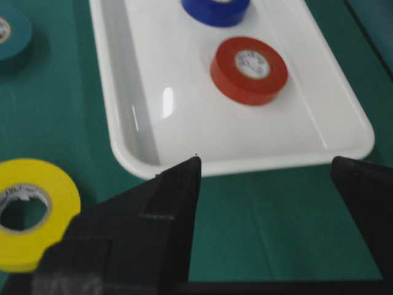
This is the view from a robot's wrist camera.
Query: How far away does the yellow tape located at [31, 212] sit from the point where this was shot?
a: 19 cm
b: 28 cm
Result: b
Query: Distance of the surface at [273, 30] from the lens?
a: 45 cm
b: 82 cm
c: 24 cm
Result: a
Query: between the surface at [150, 17] and the surface at [220, 130] which is further from camera
a: the surface at [220, 130]
b: the surface at [150, 17]
Result: b
Query: Which is the far one, the surface at [113, 61] or the surface at [136, 226]?
a: the surface at [113, 61]
b: the surface at [136, 226]
Result: a
Query: How far is the surface at [110, 175] from where the picture was taken?
a: 31 cm
b: 7 cm
c: 14 cm
d: 68 cm
Result: a
Query: The surface at [172, 155] — depth?
a: 33 cm
b: 20 cm
c: 8 cm
d: 13 cm
Result: a
